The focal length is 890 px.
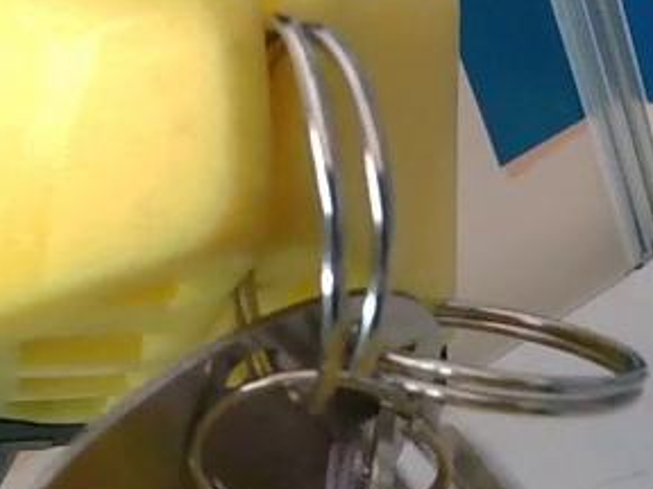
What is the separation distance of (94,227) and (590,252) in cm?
86.7

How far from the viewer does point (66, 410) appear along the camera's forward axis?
8.8 cm

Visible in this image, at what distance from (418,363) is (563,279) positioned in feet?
2.743

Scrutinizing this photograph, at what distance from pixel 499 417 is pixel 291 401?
671 millimetres

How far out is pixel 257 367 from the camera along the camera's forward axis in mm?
72

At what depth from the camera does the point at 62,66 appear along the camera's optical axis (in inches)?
2.26

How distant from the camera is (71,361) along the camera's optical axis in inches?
2.85

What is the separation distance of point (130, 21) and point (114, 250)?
0.014 metres

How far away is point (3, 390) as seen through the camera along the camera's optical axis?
0.080 m

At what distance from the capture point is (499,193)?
823mm

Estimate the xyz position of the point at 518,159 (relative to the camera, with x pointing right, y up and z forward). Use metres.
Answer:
(0.176, 0.077, 0.821)

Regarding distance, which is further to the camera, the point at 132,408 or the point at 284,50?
the point at 132,408

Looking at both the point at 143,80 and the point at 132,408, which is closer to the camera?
the point at 143,80

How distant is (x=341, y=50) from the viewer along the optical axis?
0.054 meters

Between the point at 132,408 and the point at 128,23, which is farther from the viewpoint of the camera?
the point at 132,408

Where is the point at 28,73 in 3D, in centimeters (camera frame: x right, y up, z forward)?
(-1.9, 1.1, 5.9)

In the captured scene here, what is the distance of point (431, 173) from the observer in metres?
0.072

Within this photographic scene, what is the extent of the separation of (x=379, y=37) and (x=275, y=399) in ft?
0.102

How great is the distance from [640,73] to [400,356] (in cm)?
79.6

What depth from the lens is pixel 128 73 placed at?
5.5 centimetres

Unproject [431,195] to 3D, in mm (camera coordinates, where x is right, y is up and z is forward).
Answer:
(9, 4, 72)
